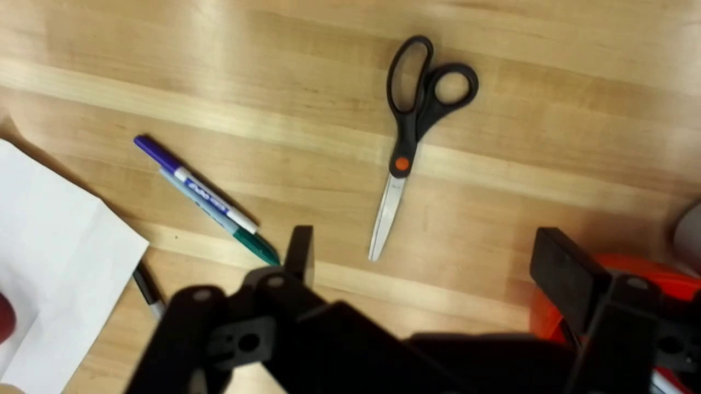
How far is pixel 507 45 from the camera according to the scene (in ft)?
1.020

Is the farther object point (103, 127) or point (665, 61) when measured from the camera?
point (103, 127)

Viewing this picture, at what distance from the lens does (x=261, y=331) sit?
11.2 centimetres

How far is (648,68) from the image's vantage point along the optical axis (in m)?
0.305

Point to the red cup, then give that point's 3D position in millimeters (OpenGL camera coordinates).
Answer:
[543, 314], at (156, -96, -328)

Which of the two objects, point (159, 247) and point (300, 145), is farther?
point (159, 247)

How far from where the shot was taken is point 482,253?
368 mm

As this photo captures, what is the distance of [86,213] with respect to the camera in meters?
0.394

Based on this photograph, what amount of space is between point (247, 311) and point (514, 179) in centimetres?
29.1

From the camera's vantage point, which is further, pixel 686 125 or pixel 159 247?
pixel 159 247

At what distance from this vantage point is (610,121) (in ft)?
1.049

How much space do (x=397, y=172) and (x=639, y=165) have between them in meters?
0.196

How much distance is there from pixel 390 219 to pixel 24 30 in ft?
1.175

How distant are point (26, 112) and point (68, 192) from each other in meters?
0.080

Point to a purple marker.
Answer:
(195, 184)

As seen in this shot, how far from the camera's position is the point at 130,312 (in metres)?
0.432

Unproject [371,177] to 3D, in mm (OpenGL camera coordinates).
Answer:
(17, 18, -356)

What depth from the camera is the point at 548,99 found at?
32.0cm

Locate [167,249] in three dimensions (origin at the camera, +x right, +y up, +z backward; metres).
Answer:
(-0.184, -0.052, -0.402)
